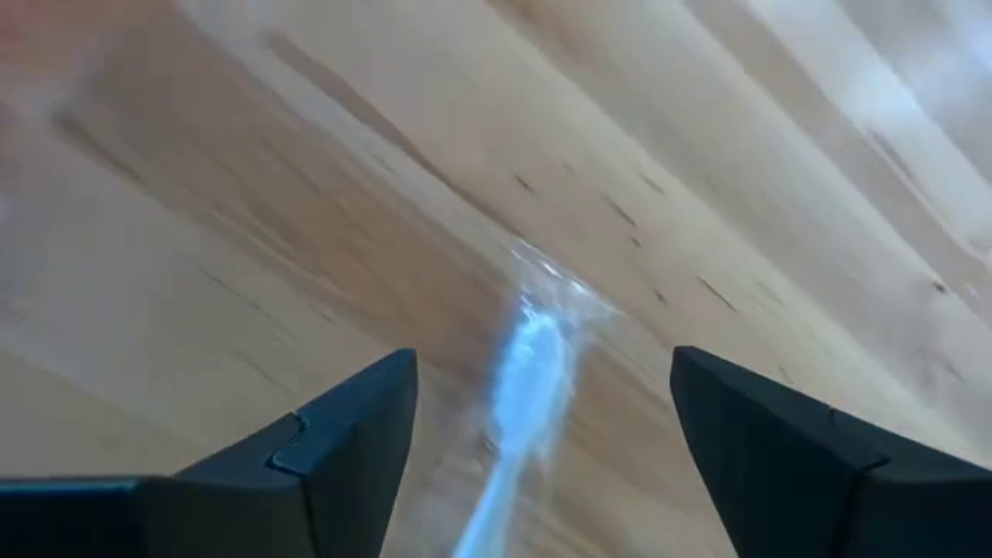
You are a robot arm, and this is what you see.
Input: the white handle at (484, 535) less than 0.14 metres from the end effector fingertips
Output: Yes
